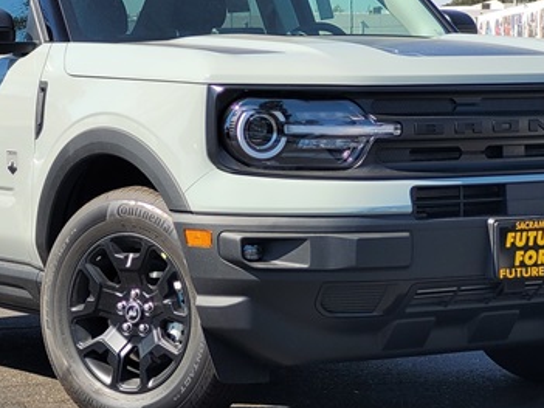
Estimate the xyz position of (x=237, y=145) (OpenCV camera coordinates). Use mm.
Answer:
(-107, -185, 5189)

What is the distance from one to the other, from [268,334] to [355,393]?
3.94ft

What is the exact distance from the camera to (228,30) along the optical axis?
6.36 meters

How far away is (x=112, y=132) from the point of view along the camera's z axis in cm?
559

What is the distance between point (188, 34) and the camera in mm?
6261

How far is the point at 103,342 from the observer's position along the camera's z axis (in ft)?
18.6

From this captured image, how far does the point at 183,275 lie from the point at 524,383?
5.85 feet

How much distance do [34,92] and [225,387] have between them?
4.63ft

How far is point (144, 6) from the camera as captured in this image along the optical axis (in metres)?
6.29

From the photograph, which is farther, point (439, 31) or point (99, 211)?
point (439, 31)

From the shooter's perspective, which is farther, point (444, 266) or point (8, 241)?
point (8, 241)

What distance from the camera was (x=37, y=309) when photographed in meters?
6.15

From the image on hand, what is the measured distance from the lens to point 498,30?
67.3 m

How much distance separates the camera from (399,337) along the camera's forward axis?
525 centimetres

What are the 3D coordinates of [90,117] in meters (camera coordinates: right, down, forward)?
(-0.63, -0.30, 5.71)

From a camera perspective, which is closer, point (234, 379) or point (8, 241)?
point (234, 379)

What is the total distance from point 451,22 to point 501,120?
6.07 feet

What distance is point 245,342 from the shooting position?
17.0 ft

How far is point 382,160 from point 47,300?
1.38 metres

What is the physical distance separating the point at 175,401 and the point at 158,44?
130 cm

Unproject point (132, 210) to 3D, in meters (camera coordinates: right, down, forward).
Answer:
(-0.46, 0.02, 5.49)
